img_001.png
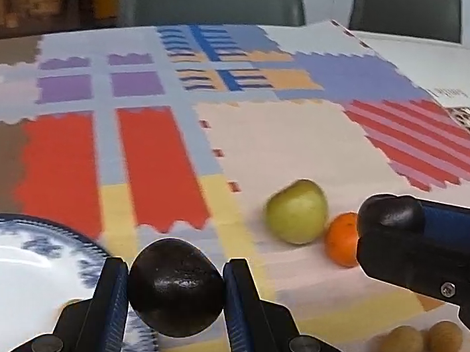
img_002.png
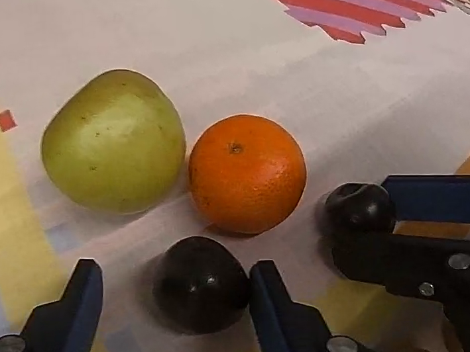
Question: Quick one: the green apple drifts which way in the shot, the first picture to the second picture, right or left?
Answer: Left.

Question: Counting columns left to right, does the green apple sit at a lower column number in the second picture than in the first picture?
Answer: Yes.

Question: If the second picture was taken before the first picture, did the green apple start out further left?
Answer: Yes.

